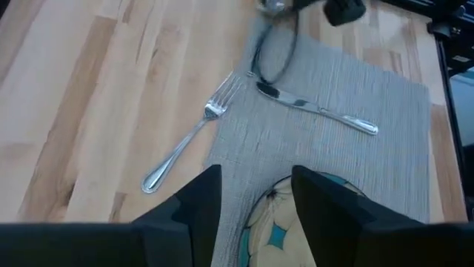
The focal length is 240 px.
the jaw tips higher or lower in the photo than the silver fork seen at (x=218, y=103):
lower
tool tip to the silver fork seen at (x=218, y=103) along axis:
24 centimetres
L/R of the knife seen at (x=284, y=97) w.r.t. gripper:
right
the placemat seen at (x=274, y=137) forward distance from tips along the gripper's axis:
23 centimetres
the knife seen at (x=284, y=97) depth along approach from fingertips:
27 centimetres
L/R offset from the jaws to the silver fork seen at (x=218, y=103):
4 centimetres left
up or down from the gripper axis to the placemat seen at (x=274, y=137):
down
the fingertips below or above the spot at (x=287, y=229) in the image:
above
